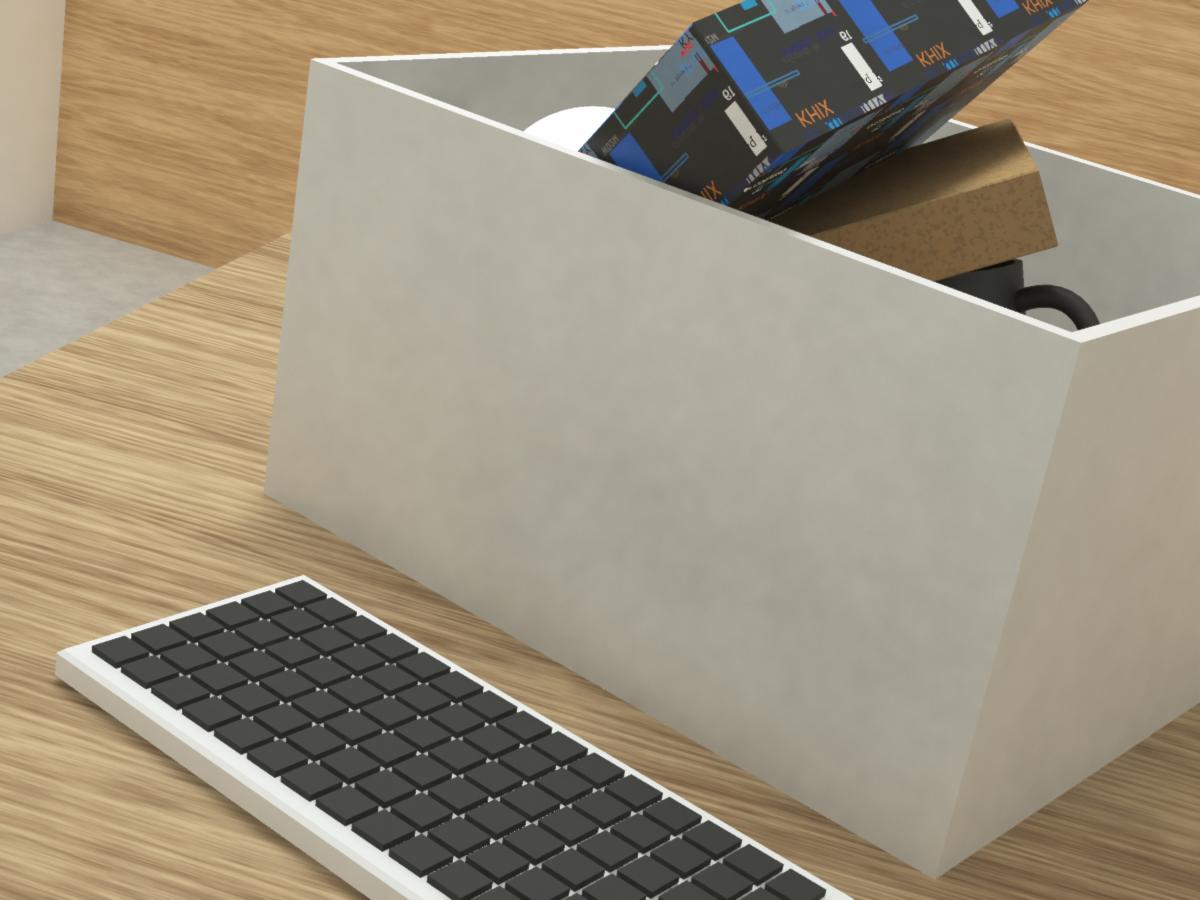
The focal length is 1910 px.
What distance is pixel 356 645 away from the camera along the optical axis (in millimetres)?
793

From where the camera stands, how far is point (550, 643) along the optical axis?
2.771ft

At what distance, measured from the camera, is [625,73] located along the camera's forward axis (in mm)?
1041

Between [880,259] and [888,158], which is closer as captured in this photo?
[880,259]

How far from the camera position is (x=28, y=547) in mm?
862

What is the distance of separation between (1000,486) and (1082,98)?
2.840 meters

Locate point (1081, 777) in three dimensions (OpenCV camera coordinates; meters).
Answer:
(0.207, 0.141, 0.820)

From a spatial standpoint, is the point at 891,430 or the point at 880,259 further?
the point at 880,259

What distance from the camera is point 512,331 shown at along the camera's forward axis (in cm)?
82.5

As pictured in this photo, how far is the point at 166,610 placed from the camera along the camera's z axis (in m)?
0.829

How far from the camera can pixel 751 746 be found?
0.780 m

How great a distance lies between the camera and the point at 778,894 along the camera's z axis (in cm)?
67.7

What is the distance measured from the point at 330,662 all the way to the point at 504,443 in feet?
0.424

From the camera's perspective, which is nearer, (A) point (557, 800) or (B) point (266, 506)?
(A) point (557, 800)

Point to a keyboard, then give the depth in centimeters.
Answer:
(408, 761), 71.6 centimeters

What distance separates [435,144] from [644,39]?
2.870 m

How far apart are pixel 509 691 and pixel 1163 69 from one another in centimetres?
278.6

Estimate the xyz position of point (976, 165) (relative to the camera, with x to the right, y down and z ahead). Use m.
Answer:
(0.163, -0.123, 0.824)
